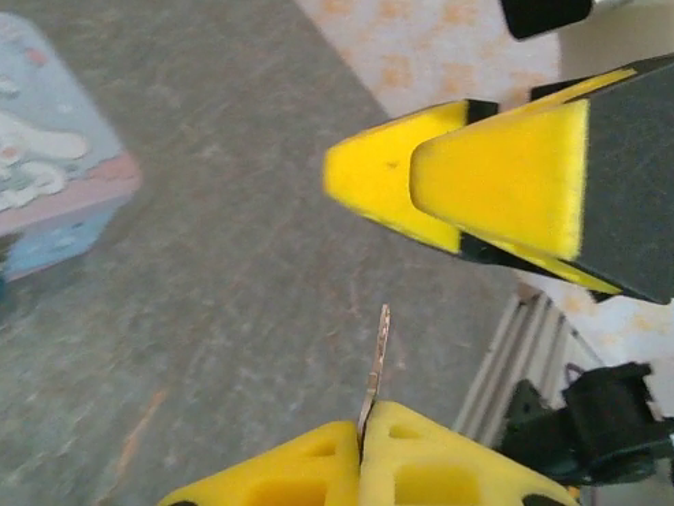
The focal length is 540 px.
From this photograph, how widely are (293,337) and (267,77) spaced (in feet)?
1.05

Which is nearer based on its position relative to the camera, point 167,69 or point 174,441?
point 174,441

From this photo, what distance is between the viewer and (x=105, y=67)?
17.52 inches

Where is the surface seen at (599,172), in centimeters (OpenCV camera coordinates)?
(5.6, -1.7, 11.1)

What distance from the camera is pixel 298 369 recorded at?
1.349 ft

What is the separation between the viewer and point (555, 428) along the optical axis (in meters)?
0.48

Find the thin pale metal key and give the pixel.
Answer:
[380, 353]

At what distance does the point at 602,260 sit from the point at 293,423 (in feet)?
1.00

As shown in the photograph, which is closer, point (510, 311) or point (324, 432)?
point (324, 432)

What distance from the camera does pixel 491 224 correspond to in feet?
0.37

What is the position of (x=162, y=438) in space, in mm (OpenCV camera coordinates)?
(-102, 108, 319)

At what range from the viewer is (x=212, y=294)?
396mm

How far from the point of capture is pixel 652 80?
0.12m

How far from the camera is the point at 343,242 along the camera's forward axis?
20.92 inches

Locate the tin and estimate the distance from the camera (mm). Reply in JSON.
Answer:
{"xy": [4, 167], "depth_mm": 259}

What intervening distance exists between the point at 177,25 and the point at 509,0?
444 millimetres

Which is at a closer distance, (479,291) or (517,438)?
(517,438)

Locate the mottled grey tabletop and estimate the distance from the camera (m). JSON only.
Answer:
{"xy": [197, 317], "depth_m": 0.377}

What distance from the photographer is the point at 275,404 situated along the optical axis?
382 millimetres

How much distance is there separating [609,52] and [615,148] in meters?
0.09
